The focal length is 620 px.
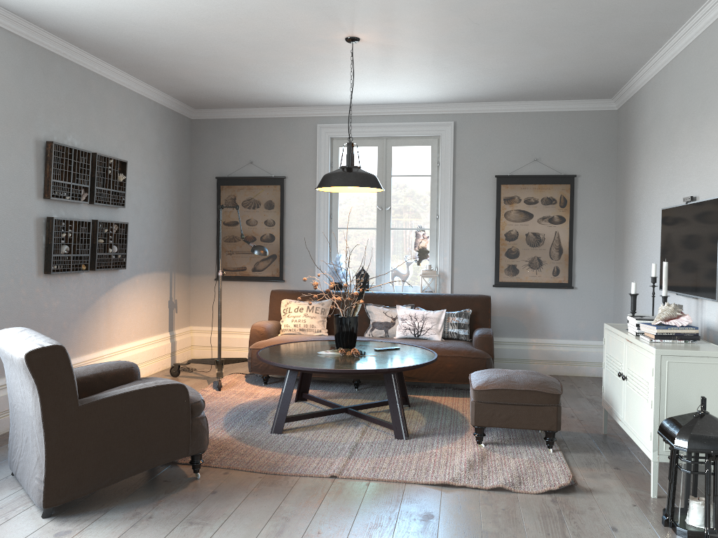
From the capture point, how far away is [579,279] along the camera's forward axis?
20.4ft

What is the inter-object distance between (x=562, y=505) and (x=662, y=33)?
10.5ft

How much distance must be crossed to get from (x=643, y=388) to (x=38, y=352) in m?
2.99

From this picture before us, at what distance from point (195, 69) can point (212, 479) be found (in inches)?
136

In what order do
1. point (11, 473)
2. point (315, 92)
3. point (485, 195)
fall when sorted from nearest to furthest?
1. point (11, 473)
2. point (315, 92)
3. point (485, 195)

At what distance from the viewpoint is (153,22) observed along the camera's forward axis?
4168 mm

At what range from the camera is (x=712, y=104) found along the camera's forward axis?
378 cm

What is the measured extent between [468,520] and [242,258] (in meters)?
4.47

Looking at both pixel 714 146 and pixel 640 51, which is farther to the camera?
pixel 640 51

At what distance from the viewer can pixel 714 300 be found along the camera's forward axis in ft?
11.8

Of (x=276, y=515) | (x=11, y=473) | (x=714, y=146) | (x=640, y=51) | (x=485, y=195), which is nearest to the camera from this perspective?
(x=276, y=515)

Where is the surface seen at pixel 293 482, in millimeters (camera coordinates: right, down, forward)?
(-347, 1151, 3291)

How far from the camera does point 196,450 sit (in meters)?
3.25

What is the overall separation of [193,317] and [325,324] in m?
1.87

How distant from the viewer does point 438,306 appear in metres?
5.85

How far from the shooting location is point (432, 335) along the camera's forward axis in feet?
18.1

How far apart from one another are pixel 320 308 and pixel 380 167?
1.71 meters

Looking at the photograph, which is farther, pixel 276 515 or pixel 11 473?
pixel 11 473

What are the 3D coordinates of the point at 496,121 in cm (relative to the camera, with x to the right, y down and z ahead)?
(140, -146, 633)

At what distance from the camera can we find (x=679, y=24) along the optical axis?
406 centimetres

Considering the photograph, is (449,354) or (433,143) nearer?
(449,354)

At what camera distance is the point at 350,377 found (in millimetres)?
5272

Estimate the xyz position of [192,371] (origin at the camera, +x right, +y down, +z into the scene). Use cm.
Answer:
(-165, 106, 616)
